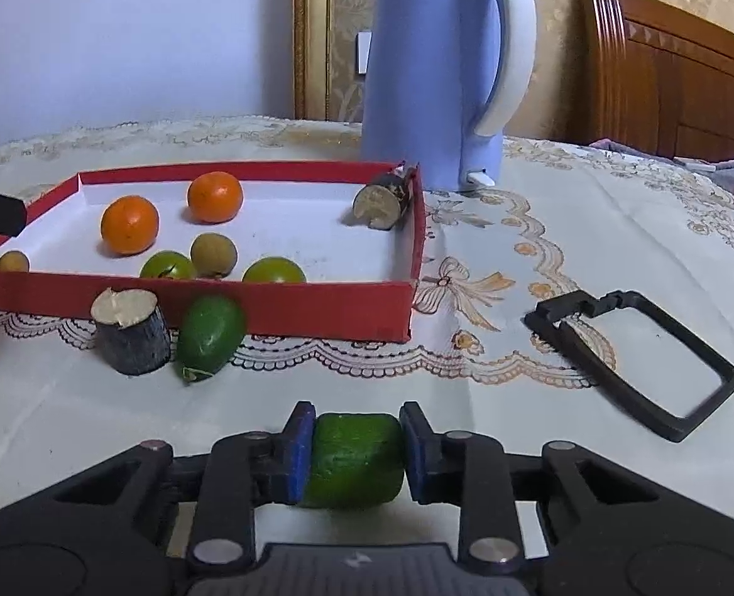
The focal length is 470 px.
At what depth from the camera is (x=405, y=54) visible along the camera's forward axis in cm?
37.3

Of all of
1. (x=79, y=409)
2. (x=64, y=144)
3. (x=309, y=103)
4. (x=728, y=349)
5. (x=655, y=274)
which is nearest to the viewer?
(x=79, y=409)

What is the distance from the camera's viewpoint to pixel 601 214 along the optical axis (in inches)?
15.67

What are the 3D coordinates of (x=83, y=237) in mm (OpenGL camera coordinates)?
(-228, 50, -328)

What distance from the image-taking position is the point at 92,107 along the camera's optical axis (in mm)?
970

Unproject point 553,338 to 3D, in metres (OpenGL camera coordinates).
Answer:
(0.099, -0.021, -0.234)

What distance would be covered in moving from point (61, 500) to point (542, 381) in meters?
0.202

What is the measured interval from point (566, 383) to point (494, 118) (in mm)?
248

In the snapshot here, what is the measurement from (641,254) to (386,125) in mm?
251

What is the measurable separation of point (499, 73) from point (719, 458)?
313mm

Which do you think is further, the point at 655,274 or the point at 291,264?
the point at 655,274

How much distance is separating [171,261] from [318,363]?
0.330 ft

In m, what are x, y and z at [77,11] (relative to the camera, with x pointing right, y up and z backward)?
(-0.718, 0.722, -0.846)

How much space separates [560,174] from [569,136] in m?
0.596

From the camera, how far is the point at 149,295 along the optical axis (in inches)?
8.39

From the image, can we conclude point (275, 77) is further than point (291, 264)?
Yes

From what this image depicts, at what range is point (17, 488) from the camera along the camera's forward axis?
0.477 ft

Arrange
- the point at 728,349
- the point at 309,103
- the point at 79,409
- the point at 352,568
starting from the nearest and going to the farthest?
the point at 352,568 → the point at 79,409 → the point at 728,349 → the point at 309,103

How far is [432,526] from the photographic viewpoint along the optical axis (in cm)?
14.4

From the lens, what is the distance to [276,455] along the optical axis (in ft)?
0.311

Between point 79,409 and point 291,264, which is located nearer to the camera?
point 79,409

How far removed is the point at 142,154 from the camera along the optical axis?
1.731 feet

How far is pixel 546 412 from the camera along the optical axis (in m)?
0.196
